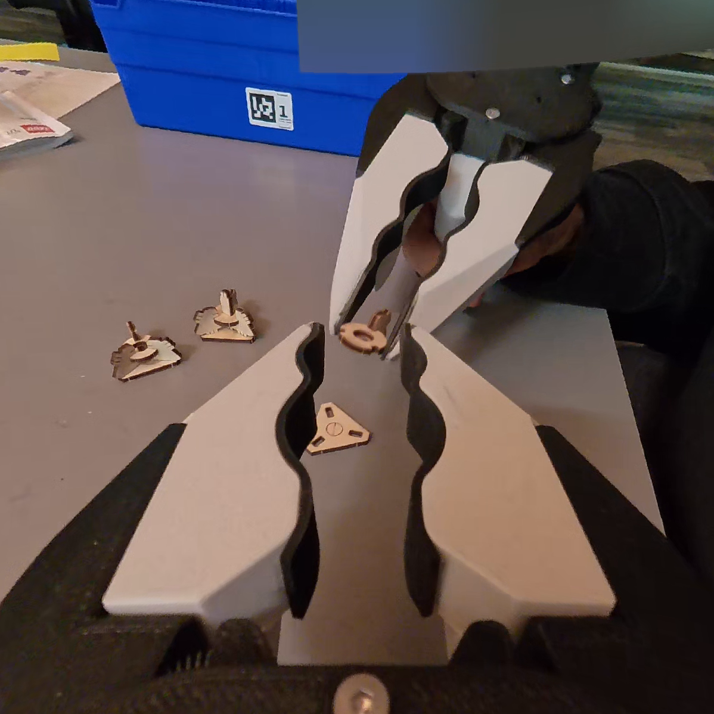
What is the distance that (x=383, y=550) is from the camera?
7.20 inches

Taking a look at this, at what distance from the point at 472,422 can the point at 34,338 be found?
0.828ft

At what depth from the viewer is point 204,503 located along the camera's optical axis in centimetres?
7.7

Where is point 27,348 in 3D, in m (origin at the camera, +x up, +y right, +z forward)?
(0.003, -0.168, 0.251)

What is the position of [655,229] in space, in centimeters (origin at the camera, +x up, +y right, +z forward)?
(7.0, 16.6, 26.5)

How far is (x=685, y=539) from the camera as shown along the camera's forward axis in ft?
0.65

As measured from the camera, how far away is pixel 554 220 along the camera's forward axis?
187mm

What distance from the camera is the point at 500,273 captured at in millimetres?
181

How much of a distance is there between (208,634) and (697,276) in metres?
0.31

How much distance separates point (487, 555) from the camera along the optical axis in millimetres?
68

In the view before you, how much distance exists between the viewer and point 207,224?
0.35m

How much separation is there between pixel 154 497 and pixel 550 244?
0.23 m

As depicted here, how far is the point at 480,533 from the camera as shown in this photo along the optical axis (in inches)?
2.82

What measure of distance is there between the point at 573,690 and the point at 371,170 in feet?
0.59

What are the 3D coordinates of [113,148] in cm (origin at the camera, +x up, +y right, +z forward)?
(17.8, -20.9, 42.9)

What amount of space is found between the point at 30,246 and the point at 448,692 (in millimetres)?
361

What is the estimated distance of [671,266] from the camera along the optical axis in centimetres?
26.6
